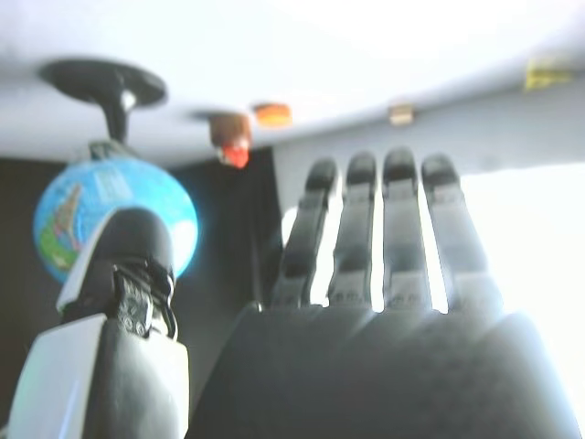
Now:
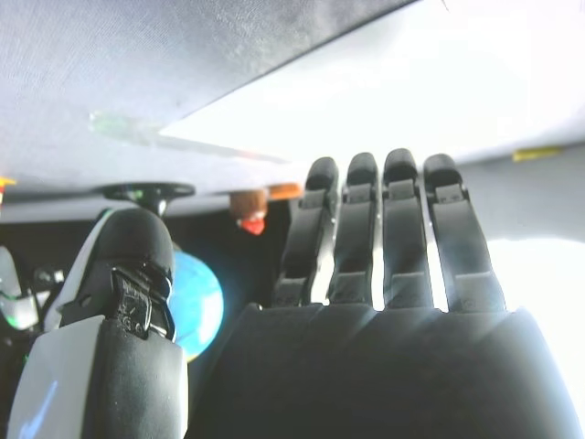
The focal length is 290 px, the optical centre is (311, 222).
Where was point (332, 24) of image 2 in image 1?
out of view
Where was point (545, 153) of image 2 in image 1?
[558, 77]
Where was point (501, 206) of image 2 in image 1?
[506, 138]
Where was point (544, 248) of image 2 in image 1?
[547, 182]
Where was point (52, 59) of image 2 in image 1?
out of view
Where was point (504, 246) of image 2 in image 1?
[505, 182]
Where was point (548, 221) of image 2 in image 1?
[555, 153]
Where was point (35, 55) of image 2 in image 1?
out of view
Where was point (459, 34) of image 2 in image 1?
out of view
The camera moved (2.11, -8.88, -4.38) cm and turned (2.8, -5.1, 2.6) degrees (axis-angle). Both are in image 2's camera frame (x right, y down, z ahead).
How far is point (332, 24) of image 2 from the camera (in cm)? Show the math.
Same point in image 1: out of view, so can't triangulate
Depth ≈ 10.7 cm
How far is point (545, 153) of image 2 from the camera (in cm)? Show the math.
Same point in image 1: (558, 77)
Lens distortion: too large to triangulate
Depth ≈ 36.7 cm
